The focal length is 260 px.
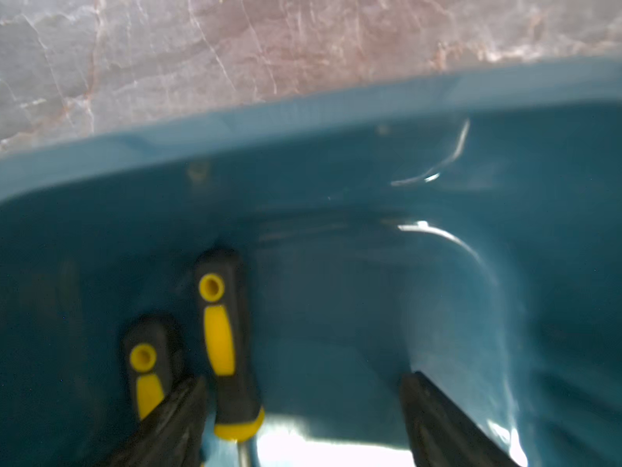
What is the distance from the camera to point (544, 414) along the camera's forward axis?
0.286 ft

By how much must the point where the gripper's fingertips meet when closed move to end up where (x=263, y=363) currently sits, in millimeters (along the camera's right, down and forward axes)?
(-14, -7, 0)

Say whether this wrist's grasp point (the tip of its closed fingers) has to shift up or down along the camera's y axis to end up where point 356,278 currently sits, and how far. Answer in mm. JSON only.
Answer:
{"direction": "up", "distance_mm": 36}

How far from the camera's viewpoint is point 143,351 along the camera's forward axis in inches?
3.30

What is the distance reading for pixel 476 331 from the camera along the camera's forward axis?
0.302 feet

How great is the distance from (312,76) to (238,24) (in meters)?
0.035

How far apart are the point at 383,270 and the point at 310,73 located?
7.6cm

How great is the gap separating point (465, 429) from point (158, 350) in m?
0.092

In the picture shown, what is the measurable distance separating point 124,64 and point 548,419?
0.196 meters

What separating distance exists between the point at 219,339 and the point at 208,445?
4.2cm

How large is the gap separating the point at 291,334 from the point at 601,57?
0.485 feet

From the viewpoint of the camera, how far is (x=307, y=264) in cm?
9.5

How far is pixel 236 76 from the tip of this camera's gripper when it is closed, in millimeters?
113

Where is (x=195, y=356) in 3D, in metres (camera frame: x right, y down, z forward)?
(-0.042, 0.042, 0.093)

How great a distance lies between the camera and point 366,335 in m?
0.094

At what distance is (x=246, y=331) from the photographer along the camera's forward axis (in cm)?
8.9

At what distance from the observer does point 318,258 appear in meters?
0.094

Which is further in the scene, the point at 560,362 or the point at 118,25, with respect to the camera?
the point at 118,25

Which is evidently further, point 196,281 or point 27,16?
point 27,16

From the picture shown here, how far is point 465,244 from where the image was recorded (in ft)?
0.305

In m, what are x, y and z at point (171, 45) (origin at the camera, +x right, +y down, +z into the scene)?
(-0.056, -0.071, 0.104)

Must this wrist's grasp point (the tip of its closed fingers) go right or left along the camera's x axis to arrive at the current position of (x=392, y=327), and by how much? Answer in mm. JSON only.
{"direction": "right", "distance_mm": 32}

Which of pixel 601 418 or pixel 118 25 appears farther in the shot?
pixel 118 25

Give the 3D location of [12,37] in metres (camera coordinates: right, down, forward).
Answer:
(-0.125, -0.076, 0.105)

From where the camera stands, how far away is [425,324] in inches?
3.65
